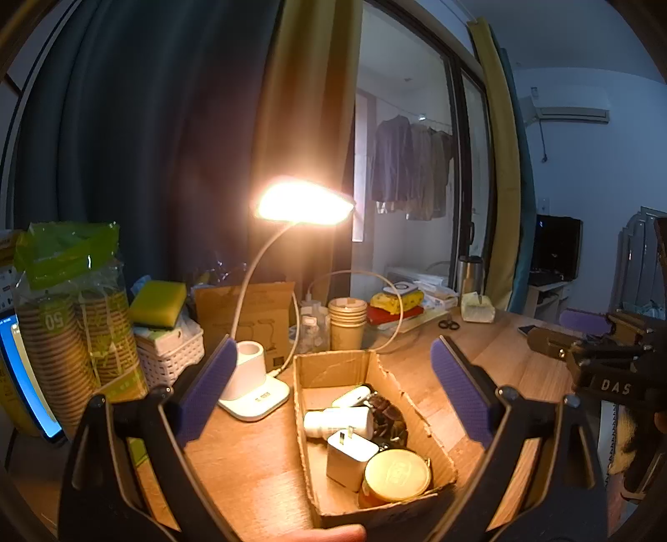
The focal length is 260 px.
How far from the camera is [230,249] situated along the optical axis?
1.488ft

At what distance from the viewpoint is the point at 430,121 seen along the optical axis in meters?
1.56

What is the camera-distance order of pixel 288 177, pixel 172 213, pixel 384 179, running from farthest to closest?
pixel 384 179
pixel 172 213
pixel 288 177

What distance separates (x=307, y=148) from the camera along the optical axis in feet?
1.63

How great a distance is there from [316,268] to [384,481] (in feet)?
1.63

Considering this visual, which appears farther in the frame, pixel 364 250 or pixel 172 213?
pixel 364 250

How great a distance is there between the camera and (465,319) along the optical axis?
2.117 feet

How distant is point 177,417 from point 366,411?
9.59 inches

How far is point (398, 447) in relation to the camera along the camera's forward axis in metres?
0.23

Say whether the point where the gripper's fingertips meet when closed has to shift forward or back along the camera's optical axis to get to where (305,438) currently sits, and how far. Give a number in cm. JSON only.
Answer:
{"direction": "forward", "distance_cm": 12.1}

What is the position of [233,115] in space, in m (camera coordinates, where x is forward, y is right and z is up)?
(0.379, -0.176, 0.279)

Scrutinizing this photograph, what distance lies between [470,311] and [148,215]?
0.80 meters

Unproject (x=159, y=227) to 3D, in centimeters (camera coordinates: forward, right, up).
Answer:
(38.2, -31.0, 7.5)

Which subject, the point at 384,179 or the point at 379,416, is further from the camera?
the point at 384,179

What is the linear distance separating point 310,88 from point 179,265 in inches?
18.31

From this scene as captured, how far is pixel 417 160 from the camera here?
1648 millimetres

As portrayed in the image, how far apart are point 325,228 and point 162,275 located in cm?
37.0

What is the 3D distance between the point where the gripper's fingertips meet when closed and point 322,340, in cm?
33.1

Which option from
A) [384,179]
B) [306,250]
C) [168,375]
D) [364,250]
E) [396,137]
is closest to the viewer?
[168,375]

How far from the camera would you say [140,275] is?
0.38 meters

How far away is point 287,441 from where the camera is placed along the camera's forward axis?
10.52 inches

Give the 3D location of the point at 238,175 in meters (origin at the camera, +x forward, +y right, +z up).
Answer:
(0.425, -0.169, 0.172)

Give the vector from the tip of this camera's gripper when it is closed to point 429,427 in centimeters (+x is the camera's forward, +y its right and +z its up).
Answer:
(8.3, 10.3, -12.9)

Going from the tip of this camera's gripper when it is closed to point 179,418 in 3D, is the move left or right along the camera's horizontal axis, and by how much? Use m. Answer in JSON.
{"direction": "left", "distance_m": 0.050}

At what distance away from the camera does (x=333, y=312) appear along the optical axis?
46.5cm

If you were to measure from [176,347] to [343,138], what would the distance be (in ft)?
1.71

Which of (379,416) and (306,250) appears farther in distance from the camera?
(306,250)
